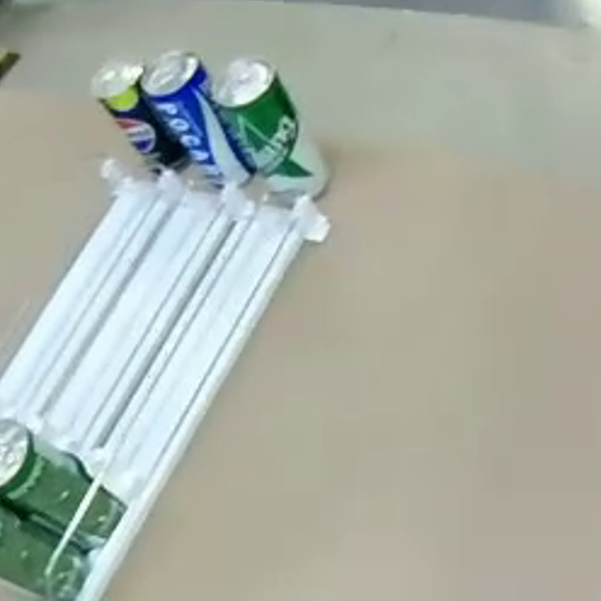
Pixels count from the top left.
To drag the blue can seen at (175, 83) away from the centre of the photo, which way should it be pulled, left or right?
left
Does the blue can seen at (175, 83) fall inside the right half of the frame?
no
